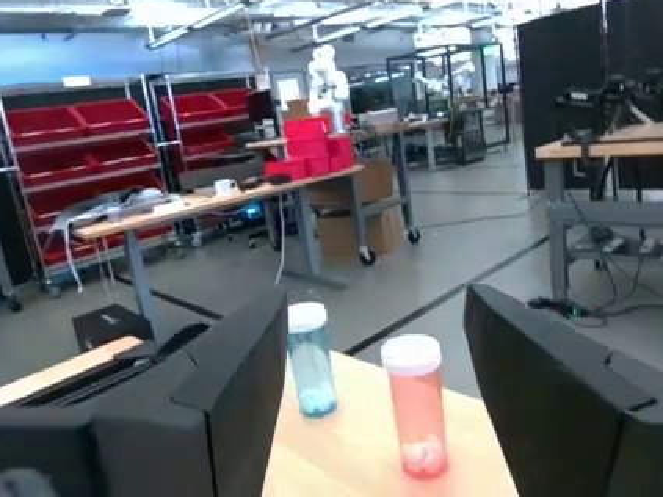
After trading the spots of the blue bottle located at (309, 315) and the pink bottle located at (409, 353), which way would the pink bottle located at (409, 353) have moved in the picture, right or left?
left
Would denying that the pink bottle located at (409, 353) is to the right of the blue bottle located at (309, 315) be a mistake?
yes
